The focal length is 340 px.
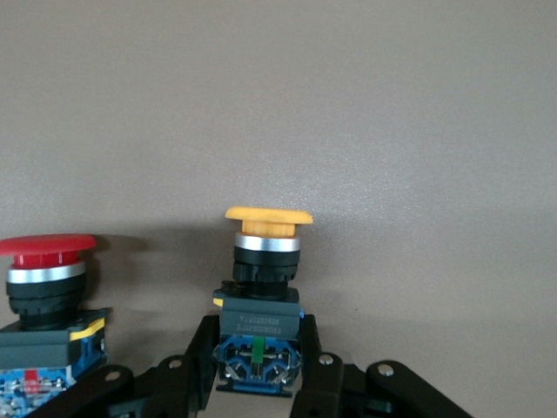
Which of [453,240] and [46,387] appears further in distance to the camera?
[453,240]

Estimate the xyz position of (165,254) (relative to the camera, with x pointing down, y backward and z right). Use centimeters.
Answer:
(2.2, -17.0, -5.8)

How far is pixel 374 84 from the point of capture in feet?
0.571

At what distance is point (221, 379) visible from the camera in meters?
0.145

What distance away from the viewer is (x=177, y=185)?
0.559 feet

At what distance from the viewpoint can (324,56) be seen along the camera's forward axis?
0.174 meters

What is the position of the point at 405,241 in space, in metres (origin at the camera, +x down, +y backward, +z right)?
(0.016, -0.173, 0.064)

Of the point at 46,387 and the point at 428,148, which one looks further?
the point at 428,148

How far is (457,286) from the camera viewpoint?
17.3 centimetres

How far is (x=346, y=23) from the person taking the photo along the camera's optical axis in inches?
6.85

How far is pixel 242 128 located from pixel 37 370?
0.140 meters

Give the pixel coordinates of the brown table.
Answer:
[348,104]

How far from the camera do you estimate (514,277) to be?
0.173 meters

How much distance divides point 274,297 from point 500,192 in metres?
0.129

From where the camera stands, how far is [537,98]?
0.176 m

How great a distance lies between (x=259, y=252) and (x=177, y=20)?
12.6cm

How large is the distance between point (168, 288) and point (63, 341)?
4.8 centimetres

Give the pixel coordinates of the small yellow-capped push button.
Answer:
(261,300)

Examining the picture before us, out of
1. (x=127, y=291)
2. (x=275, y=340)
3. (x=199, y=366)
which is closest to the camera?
(x=199, y=366)

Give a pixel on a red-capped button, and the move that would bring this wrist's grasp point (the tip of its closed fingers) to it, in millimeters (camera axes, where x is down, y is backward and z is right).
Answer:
(48, 296), offset (-22, 19, -90)
